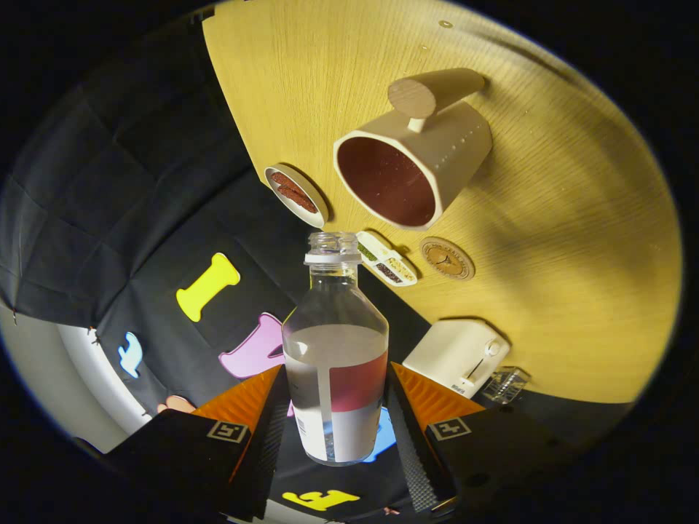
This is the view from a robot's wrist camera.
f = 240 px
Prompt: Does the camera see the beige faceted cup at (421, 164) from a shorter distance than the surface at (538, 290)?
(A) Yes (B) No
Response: A

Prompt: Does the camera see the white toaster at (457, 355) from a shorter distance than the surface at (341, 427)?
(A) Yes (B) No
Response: B

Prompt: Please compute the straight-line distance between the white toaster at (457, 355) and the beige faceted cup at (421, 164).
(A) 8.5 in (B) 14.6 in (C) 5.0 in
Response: B

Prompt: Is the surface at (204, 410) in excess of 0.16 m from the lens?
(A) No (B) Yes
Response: A

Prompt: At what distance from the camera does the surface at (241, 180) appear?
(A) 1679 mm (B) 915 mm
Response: B

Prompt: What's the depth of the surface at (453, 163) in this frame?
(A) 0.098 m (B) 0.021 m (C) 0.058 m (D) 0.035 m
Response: A

